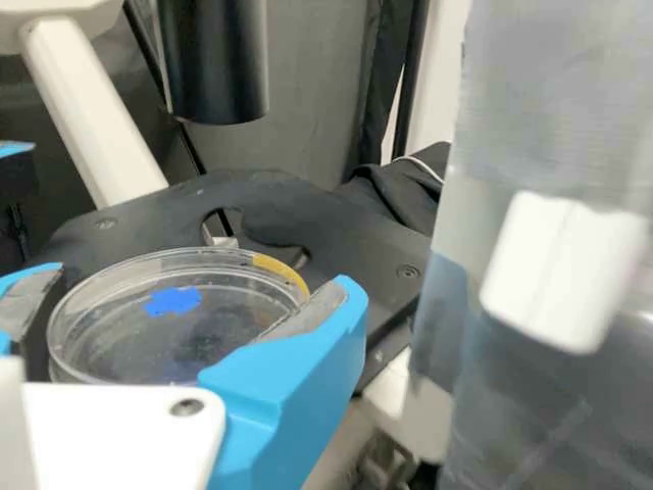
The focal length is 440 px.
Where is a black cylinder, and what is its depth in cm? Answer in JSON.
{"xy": [211, 40], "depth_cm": 19.0}
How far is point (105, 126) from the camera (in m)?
0.317
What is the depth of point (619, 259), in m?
0.073
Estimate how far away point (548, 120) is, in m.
0.078
